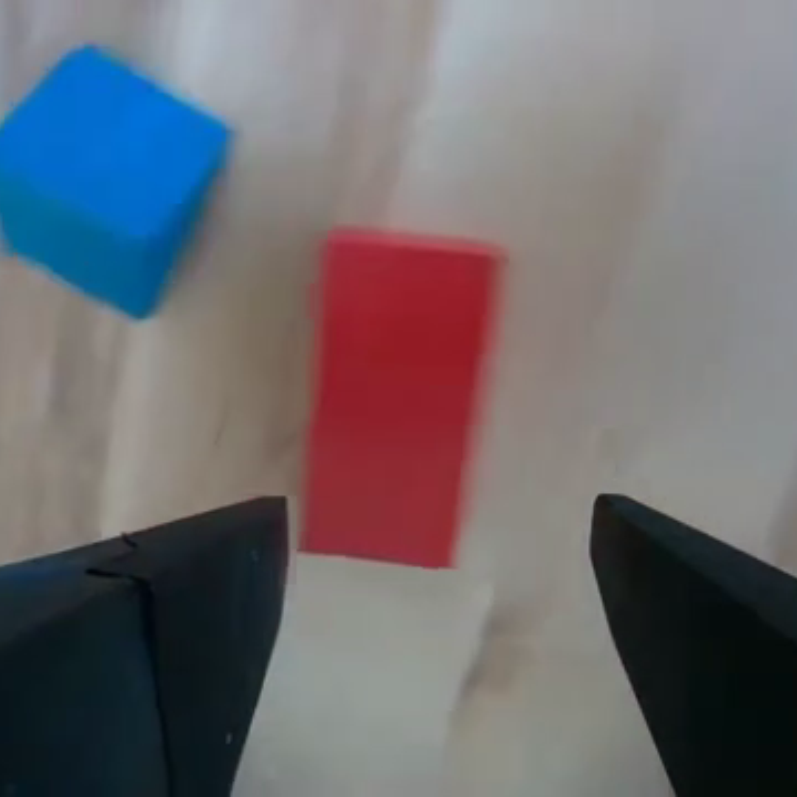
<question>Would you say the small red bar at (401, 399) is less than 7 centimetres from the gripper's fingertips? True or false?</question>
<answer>true</answer>
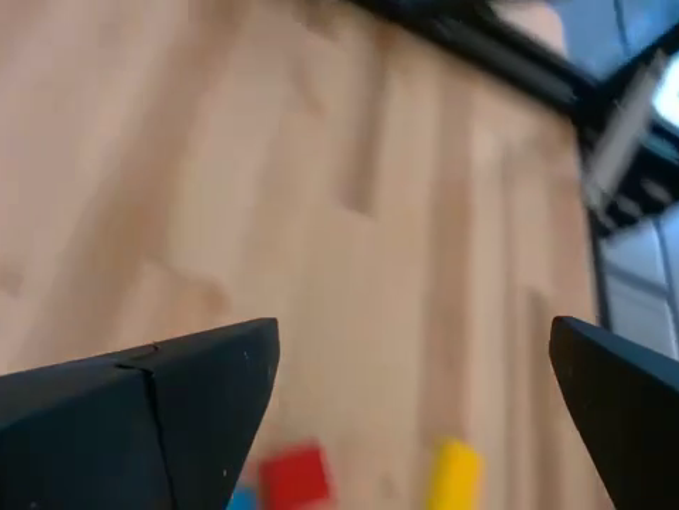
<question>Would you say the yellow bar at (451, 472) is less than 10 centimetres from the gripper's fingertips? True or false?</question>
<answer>false</answer>
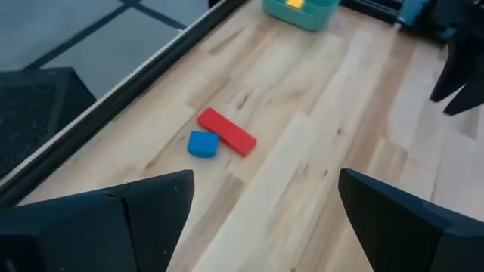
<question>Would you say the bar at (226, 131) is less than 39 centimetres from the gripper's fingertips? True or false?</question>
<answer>true</answer>
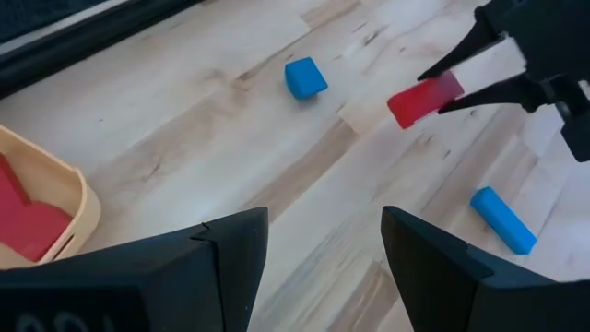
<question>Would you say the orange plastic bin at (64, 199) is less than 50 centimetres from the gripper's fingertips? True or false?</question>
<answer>true</answer>
